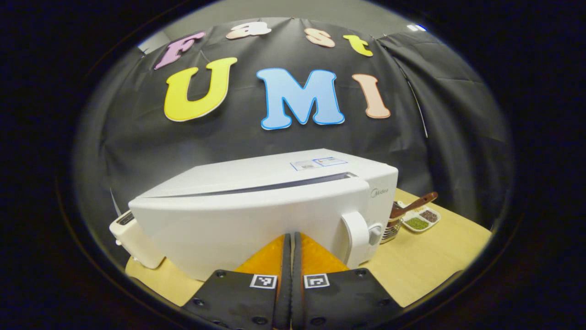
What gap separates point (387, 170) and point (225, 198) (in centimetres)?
21.5

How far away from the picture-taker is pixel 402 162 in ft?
2.141

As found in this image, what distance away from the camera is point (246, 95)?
0.489 m

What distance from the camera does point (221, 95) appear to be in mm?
458

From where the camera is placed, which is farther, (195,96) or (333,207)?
(195,96)

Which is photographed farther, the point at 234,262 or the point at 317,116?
the point at 317,116

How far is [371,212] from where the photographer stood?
190mm

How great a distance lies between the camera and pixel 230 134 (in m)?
0.500

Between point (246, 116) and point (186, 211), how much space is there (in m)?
0.476

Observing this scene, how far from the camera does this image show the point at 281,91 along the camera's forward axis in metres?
0.520

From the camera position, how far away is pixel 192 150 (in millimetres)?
466

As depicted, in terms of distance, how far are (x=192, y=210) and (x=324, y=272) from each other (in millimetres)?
135

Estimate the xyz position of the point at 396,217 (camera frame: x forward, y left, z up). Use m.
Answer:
(0.281, -0.263, -0.143)

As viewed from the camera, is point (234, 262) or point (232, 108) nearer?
point (234, 262)

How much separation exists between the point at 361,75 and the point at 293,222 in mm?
866

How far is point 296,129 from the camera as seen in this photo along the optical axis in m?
0.558

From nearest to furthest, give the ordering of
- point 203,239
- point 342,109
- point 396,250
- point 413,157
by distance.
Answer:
point 203,239
point 396,250
point 342,109
point 413,157

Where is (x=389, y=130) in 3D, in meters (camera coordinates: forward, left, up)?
(0.630, -0.511, 0.217)

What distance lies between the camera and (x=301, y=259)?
8.8cm

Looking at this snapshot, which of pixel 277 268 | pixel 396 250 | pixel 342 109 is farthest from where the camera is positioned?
pixel 342 109

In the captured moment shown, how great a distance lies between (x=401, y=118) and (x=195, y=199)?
0.971 metres

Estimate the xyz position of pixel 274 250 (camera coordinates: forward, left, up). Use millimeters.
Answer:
(103, 15, -78)

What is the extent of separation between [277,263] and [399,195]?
2.279ft
